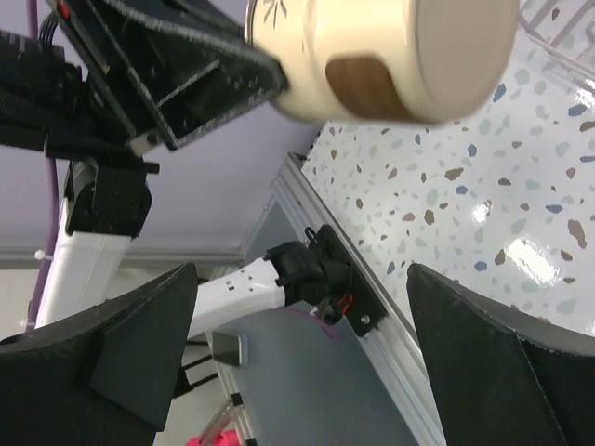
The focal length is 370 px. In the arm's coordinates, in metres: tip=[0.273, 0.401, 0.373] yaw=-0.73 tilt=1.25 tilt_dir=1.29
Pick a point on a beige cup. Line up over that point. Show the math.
Beige cup: at (420, 60)
Going straight down, the gripper lands at: (579, 279)
Offset right in the image ~ 0.063 m (measured parallel to the ground, though from here the point appears left of the landing spot)
Offset up in the image ~ 0.060 m
Image right, in the arm's axes = (cos(yaw), sin(yaw)) = (cos(-0.73), sin(-0.73)) = (0.745, -0.667)
Image up, in the arm's axes = (-sin(yaw), cos(yaw)) = (0.667, 0.745)
Move = offset right * image right + offset up * image up = 0.063 * (0.745, -0.667) + 0.060 * (0.667, 0.745) = (0.087, 0.003) m
Goal = tip + move = (0.273, 0.401) + (0.087, 0.003) = (0.360, 0.404) m
Distance to move = sqrt(0.087**2 + 0.003**2) = 0.087 m
Lined up before moving (within 0.02 m)? 0.087 >= 0.02, so no
